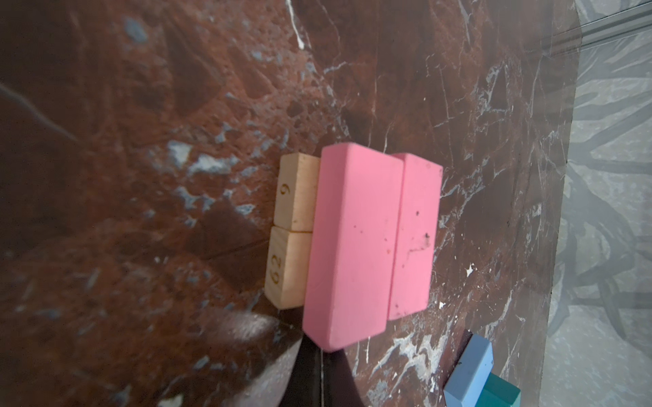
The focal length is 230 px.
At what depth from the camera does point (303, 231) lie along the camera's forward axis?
0.078 m

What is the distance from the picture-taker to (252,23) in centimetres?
7.8

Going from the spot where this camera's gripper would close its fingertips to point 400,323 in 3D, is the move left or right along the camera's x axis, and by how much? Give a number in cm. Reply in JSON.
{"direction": "right", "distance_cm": 4.8}

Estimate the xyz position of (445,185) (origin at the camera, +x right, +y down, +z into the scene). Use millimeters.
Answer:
(86, -12, 164)

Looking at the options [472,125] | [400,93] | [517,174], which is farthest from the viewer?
[517,174]

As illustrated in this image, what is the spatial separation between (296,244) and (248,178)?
0.091 feet

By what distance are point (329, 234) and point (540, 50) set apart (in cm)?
38.2

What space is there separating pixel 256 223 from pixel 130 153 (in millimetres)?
40

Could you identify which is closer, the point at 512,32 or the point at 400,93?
the point at 400,93

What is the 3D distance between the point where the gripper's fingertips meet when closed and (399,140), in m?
0.101

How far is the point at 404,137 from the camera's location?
0.132m

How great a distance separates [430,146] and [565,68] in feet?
1.401

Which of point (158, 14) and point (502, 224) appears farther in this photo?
point (502, 224)

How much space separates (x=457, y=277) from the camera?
18.7cm

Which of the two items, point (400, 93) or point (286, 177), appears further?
point (400, 93)

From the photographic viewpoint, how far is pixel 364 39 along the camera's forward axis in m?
0.109

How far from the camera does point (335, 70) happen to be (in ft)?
0.328

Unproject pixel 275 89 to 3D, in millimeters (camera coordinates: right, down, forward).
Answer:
(-18, -39, 84)

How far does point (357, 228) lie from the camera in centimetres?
7.3

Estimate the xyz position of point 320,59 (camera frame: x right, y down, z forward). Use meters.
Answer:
(-0.002, -0.055, 0.095)

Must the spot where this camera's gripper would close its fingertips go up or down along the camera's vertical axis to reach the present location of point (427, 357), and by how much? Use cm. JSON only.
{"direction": "down", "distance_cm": 5.5}

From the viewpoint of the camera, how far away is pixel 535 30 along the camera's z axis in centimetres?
26.4

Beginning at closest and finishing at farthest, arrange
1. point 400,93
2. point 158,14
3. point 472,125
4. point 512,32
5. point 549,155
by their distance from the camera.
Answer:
point 158,14 < point 400,93 < point 472,125 < point 512,32 < point 549,155

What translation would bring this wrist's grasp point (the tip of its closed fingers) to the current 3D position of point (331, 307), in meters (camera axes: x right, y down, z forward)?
(0.003, -0.021, -0.025)

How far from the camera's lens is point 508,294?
0.277m

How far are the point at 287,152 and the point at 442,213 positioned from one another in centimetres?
12.8

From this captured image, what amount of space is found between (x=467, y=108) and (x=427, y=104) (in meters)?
0.057
